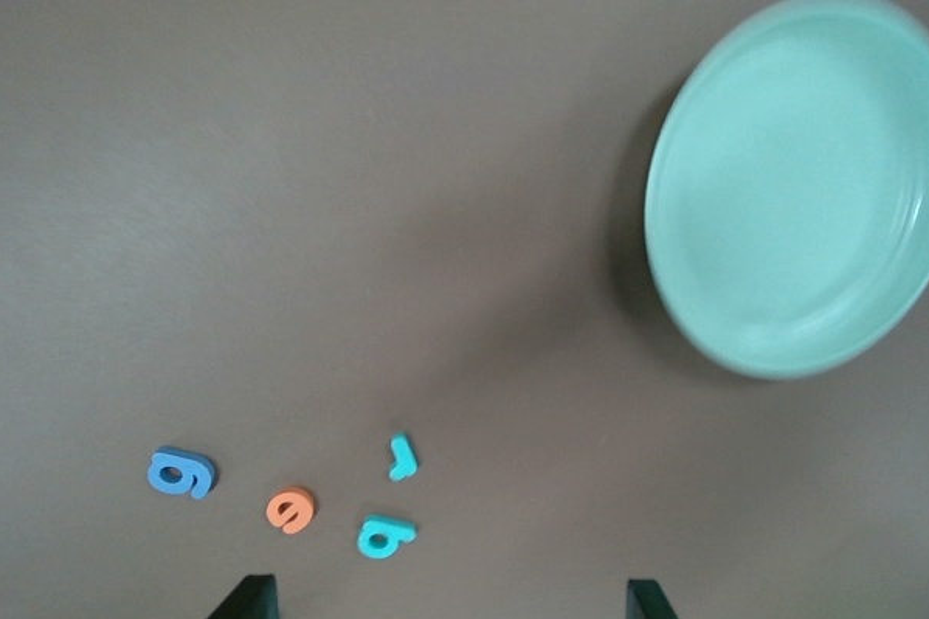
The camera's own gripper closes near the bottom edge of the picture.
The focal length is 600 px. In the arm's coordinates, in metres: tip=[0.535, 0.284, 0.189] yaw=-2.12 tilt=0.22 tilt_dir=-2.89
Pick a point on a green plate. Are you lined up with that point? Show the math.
Green plate: pixel (808, 171)
Where the gripper would land: (421, 390)
Error right in the picture ≈ 0.231 m
Error up in the picture ≈ 0.121 m
Picture right, in the arm's axes = (cos(yaw), sin(yaw)) = (cos(-2.12), sin(-2.12)) = (-0.522, -0.853)
Picture up, in the arm's axes = (-sin(yaw), cos(yaw)) = (0.853, -0.522)
Move = error right · picture right + error up · picture up = 0.231 · (-0.522, -0.853) + 0.121 · (0.853, -0.522) = (-0.017, -0.260) m
Target = tip + move = (0.535, 0.284) + (-0.017, -0.260) = (0.518, 0.024) m
Length of the move = √((-0.017)² + (-0.260)²) = 0.261 m
Lined up (within 0.02 m)? 0.261 ≥ 0.02, so no
